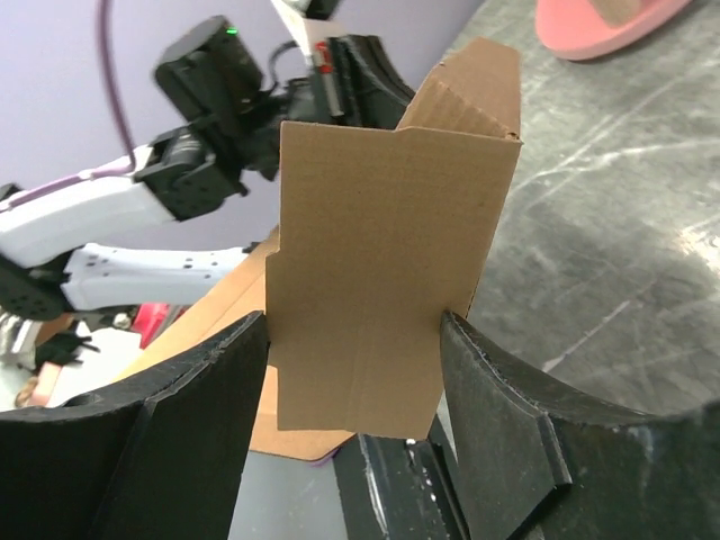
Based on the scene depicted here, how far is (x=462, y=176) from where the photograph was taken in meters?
0.121

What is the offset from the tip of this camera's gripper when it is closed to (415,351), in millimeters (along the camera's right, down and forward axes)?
(21, 10, 2)

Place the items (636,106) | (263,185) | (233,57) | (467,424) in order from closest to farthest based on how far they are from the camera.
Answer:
(467,424), (233,57), (636,106), (263,185)

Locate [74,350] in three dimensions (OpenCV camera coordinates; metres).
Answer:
(-1.691, 0.477, 2.522)

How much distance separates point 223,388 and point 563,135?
421mm

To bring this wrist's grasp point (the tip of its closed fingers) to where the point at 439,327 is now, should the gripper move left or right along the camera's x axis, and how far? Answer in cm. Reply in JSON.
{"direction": "right", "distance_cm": 2.9}

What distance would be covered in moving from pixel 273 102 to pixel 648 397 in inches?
13.48

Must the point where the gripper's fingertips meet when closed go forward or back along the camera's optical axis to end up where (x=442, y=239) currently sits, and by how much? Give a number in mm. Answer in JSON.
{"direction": "back", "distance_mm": 19}

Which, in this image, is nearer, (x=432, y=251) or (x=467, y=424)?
(x=467, y=424)

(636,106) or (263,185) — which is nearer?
(636,106)

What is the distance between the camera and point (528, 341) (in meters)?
0.368

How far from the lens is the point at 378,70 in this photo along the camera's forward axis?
0.313 metres

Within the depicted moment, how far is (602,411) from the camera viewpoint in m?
0.069

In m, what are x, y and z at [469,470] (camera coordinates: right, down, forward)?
(0.024, 0.048, 0.105)

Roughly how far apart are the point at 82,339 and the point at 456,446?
292.9 centimetres

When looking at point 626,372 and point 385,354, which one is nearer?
point 385,354

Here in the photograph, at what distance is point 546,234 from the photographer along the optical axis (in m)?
0.397

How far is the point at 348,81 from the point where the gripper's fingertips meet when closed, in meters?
0.218

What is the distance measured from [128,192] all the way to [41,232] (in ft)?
0.354

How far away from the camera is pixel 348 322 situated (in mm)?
145

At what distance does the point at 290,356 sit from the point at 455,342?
0.195 feet

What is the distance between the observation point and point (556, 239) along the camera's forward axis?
0.386 metres

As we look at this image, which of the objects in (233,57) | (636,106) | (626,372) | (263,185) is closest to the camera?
(626,372)

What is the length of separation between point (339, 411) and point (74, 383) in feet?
9.650

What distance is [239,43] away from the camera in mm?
322

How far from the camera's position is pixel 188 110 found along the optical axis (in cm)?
33.9

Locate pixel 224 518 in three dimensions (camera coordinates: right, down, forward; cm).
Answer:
(-3.4, 6.0, 10.4)
